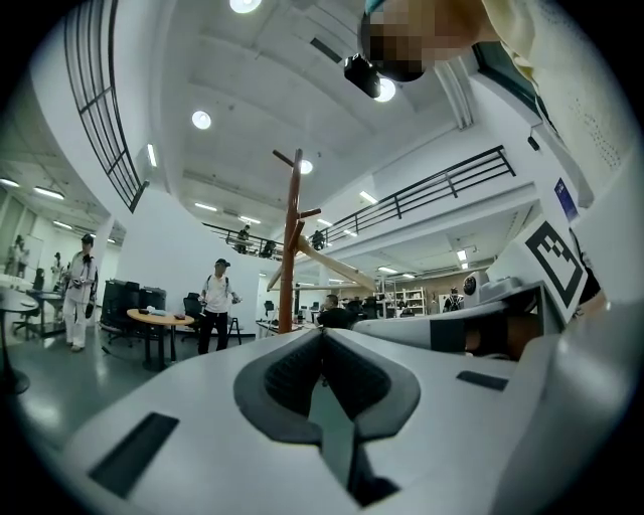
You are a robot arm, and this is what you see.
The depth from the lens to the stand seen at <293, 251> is 0.41 m.
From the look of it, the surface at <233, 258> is 4.39 m from the camera.
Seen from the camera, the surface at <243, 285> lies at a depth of 4.34 m.
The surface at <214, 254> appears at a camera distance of 3.98 m.
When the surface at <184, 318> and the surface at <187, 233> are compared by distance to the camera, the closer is the surface at <184, 318>.
